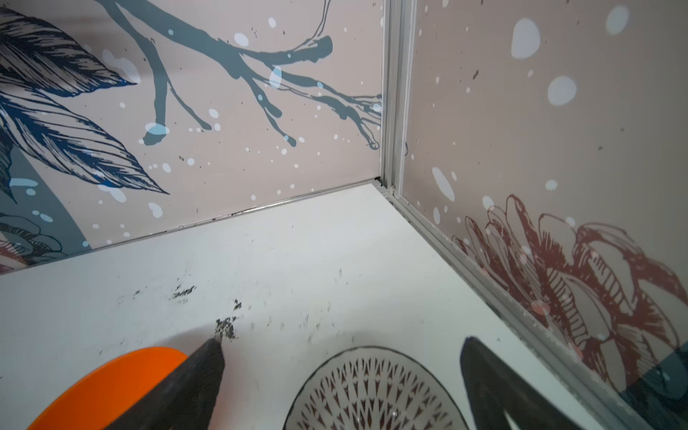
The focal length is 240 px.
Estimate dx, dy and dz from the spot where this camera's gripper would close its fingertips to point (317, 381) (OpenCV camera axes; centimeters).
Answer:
(-1.7, 6.3, 7.8)

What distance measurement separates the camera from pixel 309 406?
0.546ft

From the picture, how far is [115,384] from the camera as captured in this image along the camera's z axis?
0.185 meters

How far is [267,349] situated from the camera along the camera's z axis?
0.247 meters

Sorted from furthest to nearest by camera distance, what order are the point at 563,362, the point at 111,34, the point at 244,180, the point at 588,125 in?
the point at 244,180 → the point at 111,34 → the point at 563,362 → the point at 588,125

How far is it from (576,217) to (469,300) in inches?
5.09

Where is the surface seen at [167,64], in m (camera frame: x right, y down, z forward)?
(-0.252, -0.199, 0.347)

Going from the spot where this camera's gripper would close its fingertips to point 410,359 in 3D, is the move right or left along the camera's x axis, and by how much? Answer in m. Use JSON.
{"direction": "right", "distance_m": 0.050}

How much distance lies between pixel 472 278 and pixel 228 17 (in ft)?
1.649

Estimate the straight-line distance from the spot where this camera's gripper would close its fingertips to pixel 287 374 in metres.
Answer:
0.170

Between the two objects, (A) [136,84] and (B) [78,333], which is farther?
(A) [136,84]

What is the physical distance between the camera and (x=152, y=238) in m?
0.400

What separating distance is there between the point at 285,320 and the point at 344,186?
0.315 meters

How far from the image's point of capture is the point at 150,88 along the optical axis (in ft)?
1.161

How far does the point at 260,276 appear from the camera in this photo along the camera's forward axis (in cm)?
32.3

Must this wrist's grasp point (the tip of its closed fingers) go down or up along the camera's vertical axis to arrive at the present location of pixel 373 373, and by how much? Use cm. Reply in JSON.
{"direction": "down", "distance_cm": 6.7}

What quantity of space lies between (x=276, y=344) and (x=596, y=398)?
32.5cm

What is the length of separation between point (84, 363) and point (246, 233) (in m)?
0.215

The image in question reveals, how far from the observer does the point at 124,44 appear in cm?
32.3

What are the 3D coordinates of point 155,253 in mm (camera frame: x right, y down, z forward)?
(-287, 61, 370)

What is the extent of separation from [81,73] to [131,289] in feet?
0.914

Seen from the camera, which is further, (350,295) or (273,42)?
(273,42)

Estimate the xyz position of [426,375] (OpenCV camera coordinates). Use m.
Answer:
(0.058, 0.107, 0.169)

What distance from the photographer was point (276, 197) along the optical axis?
49.6cm

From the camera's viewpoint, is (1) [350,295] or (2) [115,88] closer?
(1) [350,295]

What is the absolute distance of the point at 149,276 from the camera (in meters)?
0.333

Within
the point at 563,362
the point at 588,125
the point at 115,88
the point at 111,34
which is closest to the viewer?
the point at 588,125
